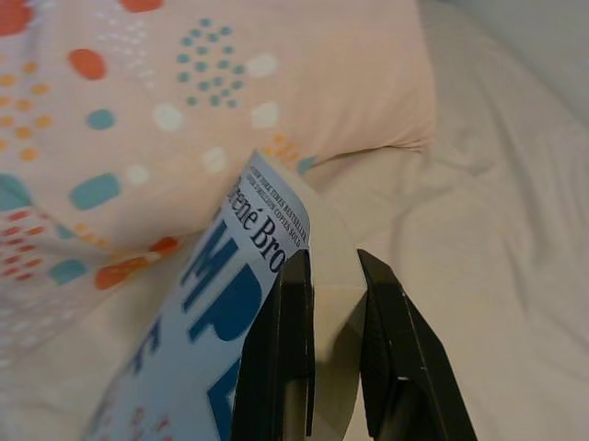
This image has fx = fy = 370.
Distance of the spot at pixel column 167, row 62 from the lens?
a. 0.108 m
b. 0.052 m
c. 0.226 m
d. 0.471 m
c. 0.226 m
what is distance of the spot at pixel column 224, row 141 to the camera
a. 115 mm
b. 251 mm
b. 251 mm
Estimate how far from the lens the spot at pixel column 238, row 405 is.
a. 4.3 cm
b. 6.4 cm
b. 6.4 cm
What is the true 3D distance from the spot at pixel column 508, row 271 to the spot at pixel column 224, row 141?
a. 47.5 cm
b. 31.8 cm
b. 31.8 cm
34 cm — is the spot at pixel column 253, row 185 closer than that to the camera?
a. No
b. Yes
b. Yes
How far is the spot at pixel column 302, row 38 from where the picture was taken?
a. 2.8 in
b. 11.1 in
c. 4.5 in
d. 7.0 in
b. 11.1 in
